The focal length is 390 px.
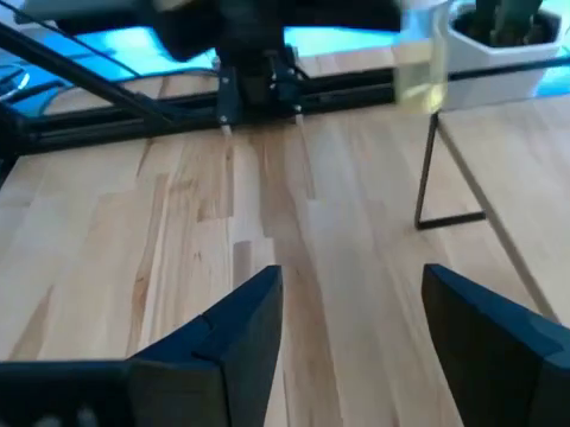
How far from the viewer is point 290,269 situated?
0.40m

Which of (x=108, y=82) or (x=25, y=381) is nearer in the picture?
(x=25, y=381)

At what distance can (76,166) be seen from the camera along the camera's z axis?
22.15 inches

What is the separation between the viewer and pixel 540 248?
8.27 inches

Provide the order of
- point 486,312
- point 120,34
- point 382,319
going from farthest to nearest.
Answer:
point 120,34 > point 382,319 > point 486,312

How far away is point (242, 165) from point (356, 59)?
31.0 cm

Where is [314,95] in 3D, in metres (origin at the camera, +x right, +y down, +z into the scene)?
(0.046, -0.179, 0.581)

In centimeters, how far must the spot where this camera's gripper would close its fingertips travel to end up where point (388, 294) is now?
27.5

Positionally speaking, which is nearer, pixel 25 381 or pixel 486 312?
pixel 25 381

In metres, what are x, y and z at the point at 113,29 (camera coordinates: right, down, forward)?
(-0.352, -0.382, 0.829)

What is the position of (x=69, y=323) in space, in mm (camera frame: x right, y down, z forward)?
(-209, 107, 395)

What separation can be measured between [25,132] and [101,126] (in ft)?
0.33

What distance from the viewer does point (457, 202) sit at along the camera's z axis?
0.43 metres

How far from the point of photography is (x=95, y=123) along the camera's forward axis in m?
0.61

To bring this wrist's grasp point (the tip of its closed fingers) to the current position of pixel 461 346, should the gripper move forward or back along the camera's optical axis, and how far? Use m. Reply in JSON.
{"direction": "back", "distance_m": 0.028}

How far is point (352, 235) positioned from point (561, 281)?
23.6 cm

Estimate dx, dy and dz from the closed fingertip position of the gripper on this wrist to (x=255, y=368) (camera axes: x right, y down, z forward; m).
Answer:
(-0.027, 0.012, -0.031)

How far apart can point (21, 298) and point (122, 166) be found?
0.20 meters

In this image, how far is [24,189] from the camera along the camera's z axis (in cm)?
54.4

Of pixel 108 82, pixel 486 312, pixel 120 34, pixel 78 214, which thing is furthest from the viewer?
pixel 120 34

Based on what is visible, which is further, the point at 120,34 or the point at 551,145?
the point at 120,34

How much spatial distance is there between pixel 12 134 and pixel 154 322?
381 mm

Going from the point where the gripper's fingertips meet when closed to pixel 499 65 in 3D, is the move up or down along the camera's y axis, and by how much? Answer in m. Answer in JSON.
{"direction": "up", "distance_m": 0.174}

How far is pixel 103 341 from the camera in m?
0.38

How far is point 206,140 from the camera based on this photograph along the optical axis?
22.27 inches

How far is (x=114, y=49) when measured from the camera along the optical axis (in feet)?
2.60

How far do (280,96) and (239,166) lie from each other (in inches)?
5.15
